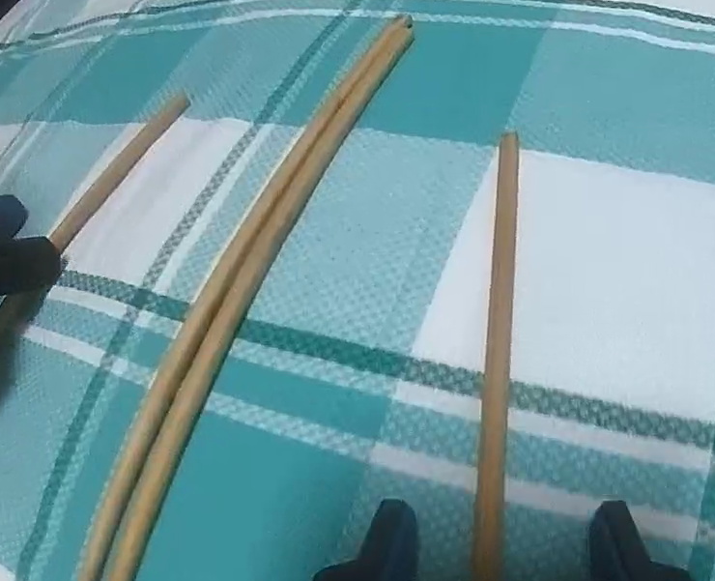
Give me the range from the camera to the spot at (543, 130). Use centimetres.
Close to 17.7 cm.

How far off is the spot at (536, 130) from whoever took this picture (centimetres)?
Somewhere near 17.8 cm.

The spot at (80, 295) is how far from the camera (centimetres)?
Its depth is about 19.5 cm.

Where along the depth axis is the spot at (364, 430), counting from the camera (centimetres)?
Its depth is about 13.9 cm.

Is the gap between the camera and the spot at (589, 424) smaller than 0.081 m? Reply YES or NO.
NO

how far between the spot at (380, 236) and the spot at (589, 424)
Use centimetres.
7.9 cm

